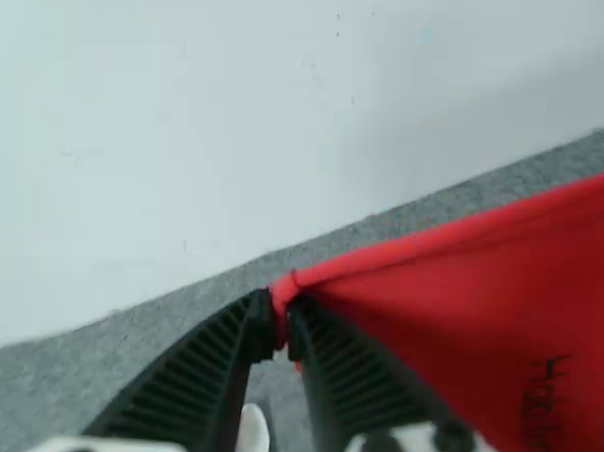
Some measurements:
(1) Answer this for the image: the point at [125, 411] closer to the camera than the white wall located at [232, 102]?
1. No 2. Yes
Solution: 2
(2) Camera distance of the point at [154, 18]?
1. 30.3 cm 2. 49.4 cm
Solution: 1
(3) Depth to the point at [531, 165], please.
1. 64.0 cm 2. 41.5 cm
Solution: 2
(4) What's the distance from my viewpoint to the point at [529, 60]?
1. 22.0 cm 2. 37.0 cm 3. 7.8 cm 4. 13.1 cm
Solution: 2
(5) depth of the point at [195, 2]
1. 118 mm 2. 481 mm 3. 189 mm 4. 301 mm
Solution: 4
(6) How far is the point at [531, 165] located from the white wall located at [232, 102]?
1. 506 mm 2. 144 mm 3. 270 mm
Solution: 3
